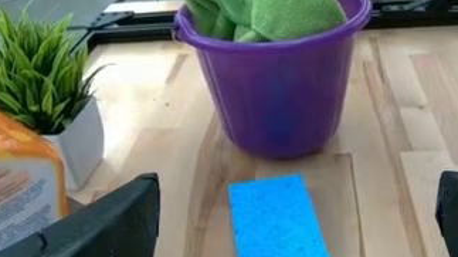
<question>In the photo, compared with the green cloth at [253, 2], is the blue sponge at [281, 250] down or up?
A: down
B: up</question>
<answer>A</answer>
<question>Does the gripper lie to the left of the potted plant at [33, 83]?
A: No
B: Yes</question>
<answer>A</answer>
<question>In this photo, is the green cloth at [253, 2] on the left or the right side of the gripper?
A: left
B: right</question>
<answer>A</answer>
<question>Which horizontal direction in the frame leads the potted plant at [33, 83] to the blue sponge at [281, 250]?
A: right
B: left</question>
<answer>A</answer>
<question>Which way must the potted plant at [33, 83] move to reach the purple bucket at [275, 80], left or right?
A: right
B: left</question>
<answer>A</answer>
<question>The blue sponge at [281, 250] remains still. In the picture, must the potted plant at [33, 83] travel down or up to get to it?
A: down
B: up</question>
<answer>A</answer>
